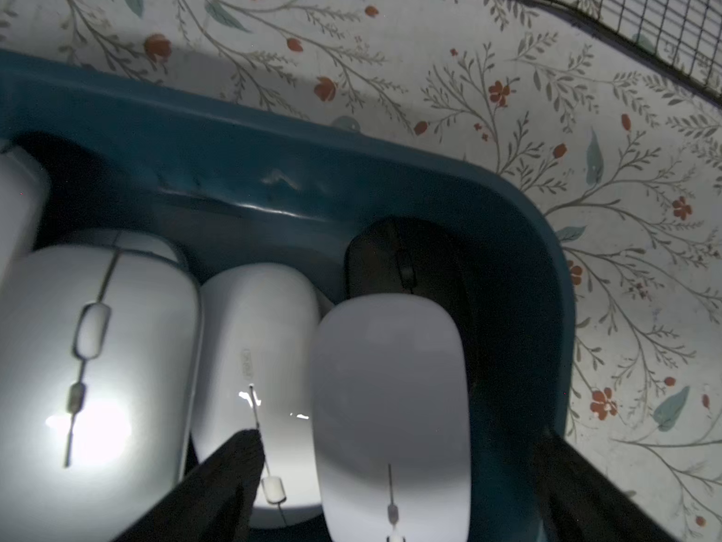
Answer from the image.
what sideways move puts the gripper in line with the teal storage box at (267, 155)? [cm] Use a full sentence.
The arm's lateral step to align the jaws with the teal storage box at (267, 155) is 5.0 cm left.
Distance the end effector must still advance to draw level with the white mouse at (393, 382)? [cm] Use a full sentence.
The forward offset of the white mouse at (393, 382) from the gripper's fingertips along the gripper's pointing direction is 2.1 cm.
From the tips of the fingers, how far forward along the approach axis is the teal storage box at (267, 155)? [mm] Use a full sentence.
Looking down the gripper's axis, the fingertips are behind the teal storage box at (267, 155) by 56 mm.
